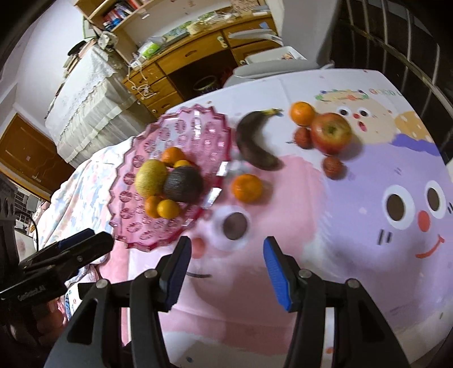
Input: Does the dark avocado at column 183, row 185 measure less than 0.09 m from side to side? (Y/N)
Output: Y
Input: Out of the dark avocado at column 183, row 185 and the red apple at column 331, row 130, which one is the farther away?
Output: The dark avocado
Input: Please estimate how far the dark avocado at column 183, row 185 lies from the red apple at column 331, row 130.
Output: Roughly 8.8 in
